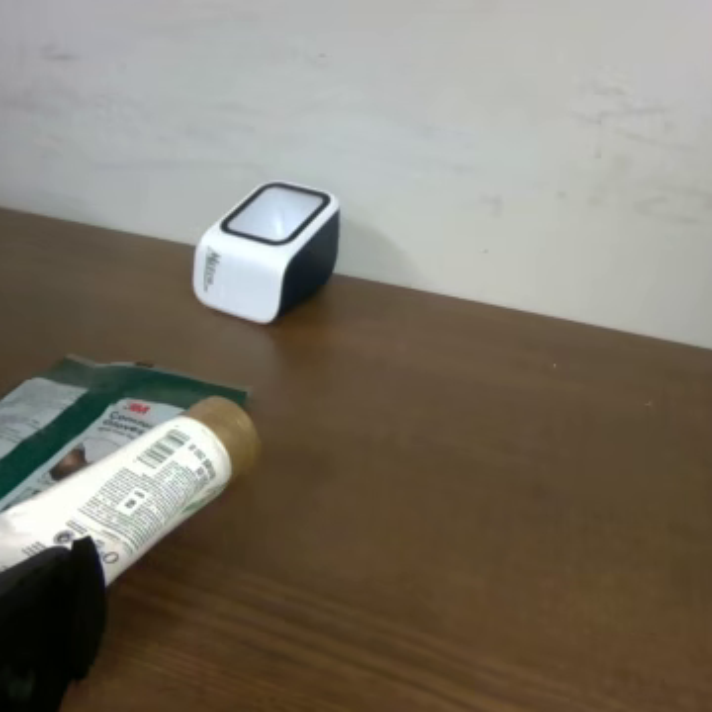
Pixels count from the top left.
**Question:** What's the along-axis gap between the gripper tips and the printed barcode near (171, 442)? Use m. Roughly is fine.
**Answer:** It's 0.21 m.

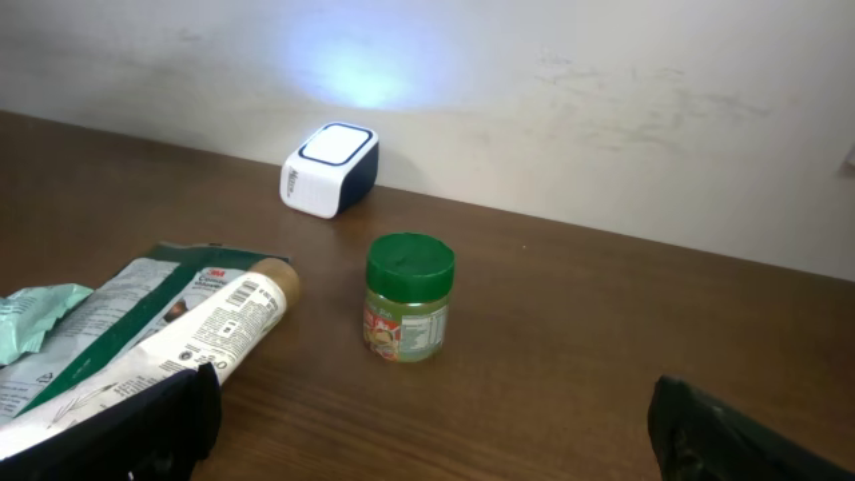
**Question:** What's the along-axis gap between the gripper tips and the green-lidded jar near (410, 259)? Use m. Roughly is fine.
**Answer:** It's 0.21 m.

